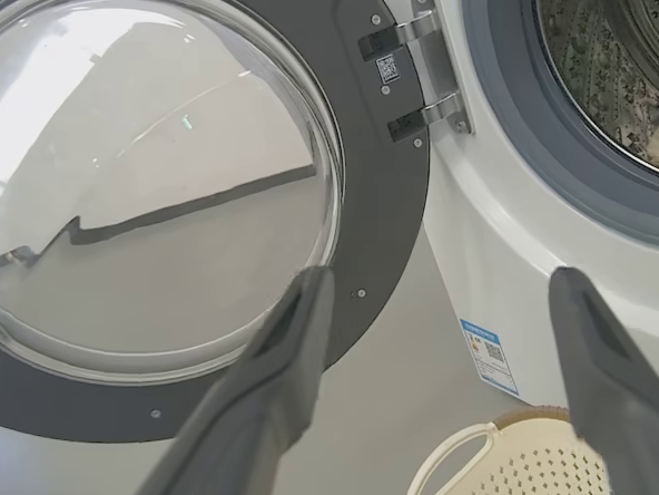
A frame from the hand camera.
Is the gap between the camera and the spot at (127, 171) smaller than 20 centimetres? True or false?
false
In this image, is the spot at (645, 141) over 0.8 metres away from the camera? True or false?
false
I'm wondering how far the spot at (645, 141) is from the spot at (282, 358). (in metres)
0.47 metres
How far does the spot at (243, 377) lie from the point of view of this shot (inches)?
3 inches
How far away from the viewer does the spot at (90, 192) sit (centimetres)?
38 centimetres
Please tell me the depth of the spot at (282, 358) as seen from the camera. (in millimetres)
77 millimetres
